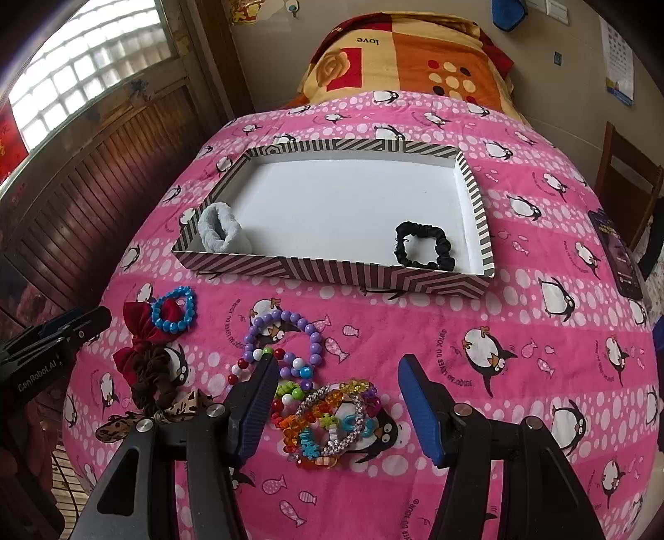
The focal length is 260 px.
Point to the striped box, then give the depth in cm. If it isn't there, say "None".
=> <332, 272>, 21 cm
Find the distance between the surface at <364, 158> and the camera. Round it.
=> approx. 33 cm
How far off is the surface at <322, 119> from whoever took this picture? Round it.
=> approx. 41 cm
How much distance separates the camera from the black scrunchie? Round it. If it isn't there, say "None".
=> approx. 24 cm
